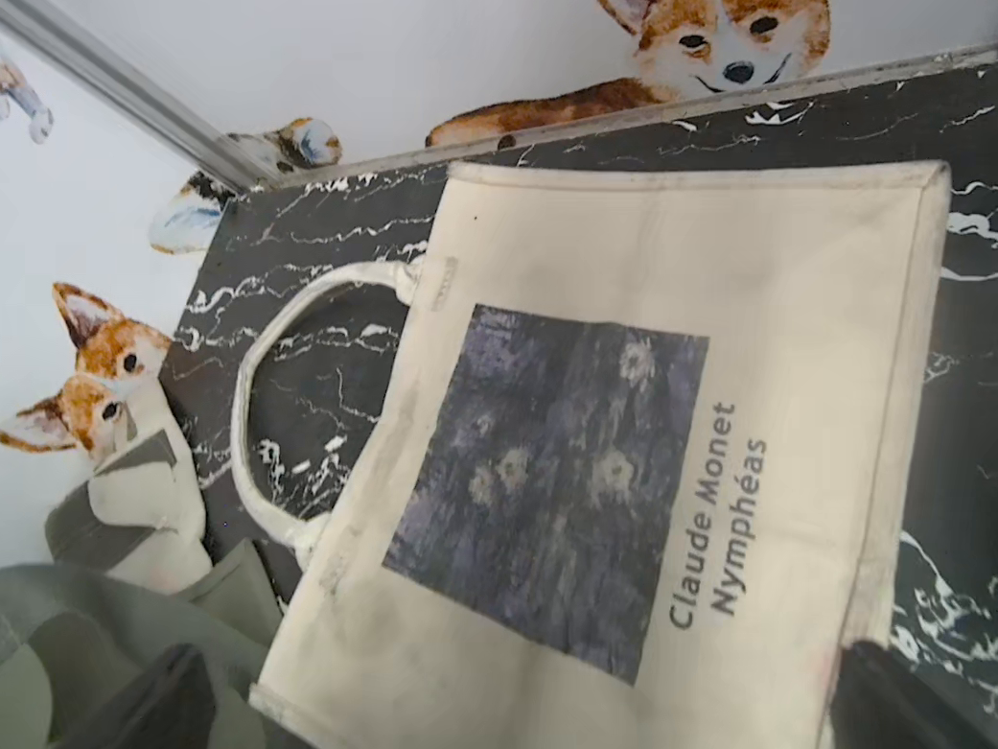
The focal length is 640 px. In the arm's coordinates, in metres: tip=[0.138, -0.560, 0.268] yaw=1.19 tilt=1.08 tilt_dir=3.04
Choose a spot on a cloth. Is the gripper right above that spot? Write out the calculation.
Cloth: pixel (575, 613)
Where the gripper would land: (788, 707)
Error right in the picture: about -0.097 m
Error up in the picture: about 0.041 m
Picture right, in the arm's axes = (cos(yaw), sin(yaw)) = (cos(1.19), sin(1.19)) = (0.372, 0.928)
Picture up, in the arm's axes = (-sin(yaw), cos(yaw)) = (-0.928, 0.372)
Move = error right * picture right + error up * picture up = -0.097 * (0.372, 0.928) + 0.041 * (-0.928, 0.372) = (-0.074, -0.075) m
Goal = tip + move = (0.138, -0.560) + (-0.074, -0.075) = (0.064, -0.635) m
Length of the move = sqrt((-0.074)^2 + (-0.075)^2) = 0.105 m
Lined up (within 0.02 m)? 0.105 >= 0.02, so no
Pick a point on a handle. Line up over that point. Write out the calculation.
Handle: pixel (288, 529)
Where the gripper would land: (788, 707)
Error right in the picture: about -0.296 m
Error up in the picture: about 0.101 m
Picture right, in the arm's axes = (cos(yaw), sin(yaw)) = (cos(1.19), sin(1.19)) = (0.372, 0.928)
Picture up, in the arm's axes = (-sin(yaw), cos(yaw)) = (-0.928, 0.372)
Move = error right * picture right + error up * picture up = -0.296 * (0.372, 0.928) + 0.101 * (-0.928, 0.372) = (-0.204, -0.237) m
Goal = tip + move = (0.138, -0.560) + (-0.204, -0.237) = (-0.066, -0.797) m
Length of the move = sqrt((-0.204)^2 + (-0.237)^2) = 0.313 m
Already lined up (within 0.02 m)? 0.313 >= 0.02, so no
